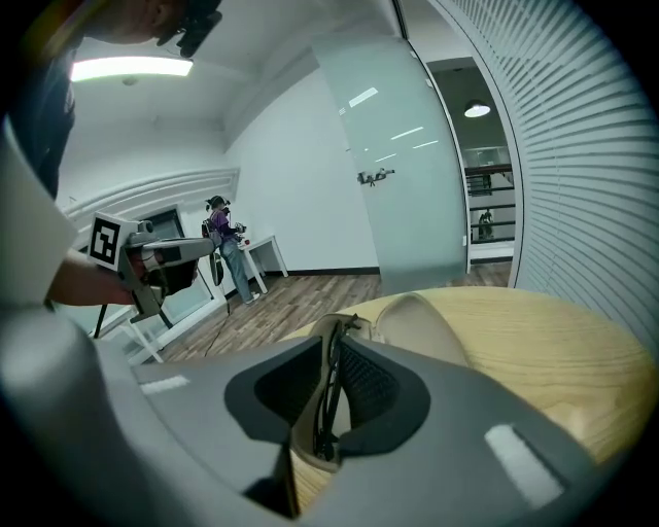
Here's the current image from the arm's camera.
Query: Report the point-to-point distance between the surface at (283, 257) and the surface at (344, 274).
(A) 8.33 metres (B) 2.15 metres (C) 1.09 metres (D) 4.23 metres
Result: (C)
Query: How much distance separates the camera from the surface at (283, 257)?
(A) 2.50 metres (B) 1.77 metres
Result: (A)
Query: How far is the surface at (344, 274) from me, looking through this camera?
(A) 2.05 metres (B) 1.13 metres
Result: (A)
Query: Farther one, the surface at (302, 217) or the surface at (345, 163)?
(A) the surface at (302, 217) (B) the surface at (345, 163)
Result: (A)
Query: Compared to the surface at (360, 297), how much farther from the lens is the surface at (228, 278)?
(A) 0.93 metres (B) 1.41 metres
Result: (A)
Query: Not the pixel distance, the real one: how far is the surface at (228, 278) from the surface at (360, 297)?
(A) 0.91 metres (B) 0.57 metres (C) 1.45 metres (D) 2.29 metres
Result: (D)
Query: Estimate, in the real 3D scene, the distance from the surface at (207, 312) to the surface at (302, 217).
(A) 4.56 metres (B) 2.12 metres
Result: (B)
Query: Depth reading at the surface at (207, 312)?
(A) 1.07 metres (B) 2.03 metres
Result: (B)
